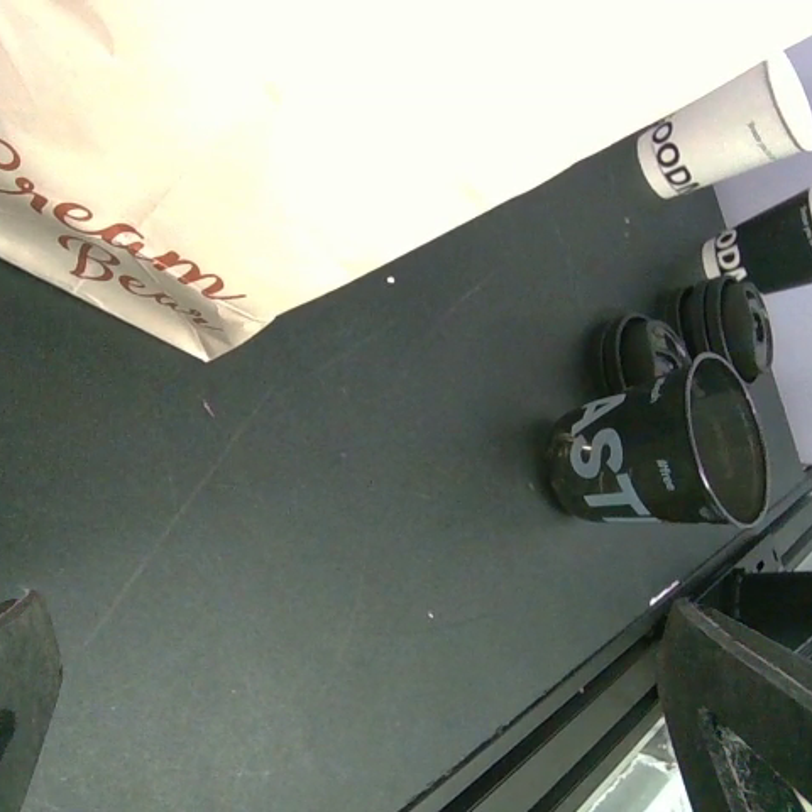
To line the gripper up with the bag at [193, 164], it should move 4 cm to the left and 6 cm up.
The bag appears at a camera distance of 16 cm.
